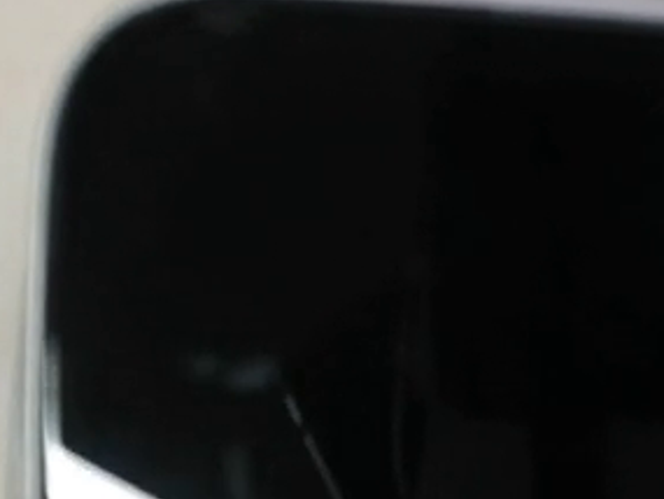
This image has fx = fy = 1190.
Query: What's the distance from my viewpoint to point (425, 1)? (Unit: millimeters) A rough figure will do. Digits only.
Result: 89
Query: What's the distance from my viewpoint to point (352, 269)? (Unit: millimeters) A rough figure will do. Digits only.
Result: 88
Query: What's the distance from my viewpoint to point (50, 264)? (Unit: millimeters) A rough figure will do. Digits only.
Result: 93
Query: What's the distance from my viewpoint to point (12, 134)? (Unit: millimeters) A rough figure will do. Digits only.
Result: 98
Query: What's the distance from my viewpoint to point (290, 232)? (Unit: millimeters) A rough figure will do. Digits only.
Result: 89
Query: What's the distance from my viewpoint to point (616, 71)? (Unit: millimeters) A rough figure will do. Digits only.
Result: 85
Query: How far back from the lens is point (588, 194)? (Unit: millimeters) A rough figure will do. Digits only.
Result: 86
